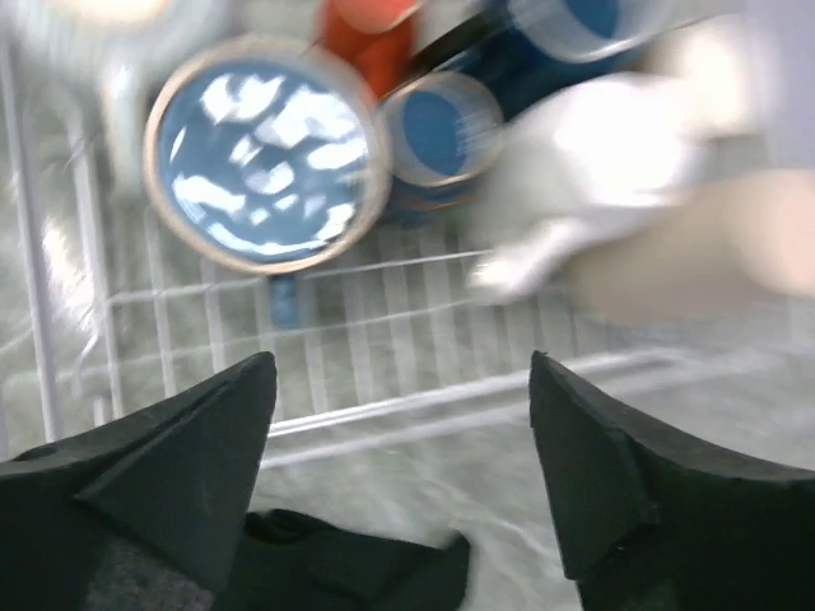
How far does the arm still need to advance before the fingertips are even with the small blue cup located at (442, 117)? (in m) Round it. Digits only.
0.14
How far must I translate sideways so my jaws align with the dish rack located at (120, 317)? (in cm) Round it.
left 18
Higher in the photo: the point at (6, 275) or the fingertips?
The point at (6, 275)
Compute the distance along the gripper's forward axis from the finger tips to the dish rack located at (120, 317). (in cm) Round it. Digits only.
11
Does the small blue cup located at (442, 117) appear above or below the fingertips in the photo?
Above
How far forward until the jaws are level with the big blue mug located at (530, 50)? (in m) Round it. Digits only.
0.18
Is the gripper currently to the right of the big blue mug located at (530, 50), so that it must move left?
No
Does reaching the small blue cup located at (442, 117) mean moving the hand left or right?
right
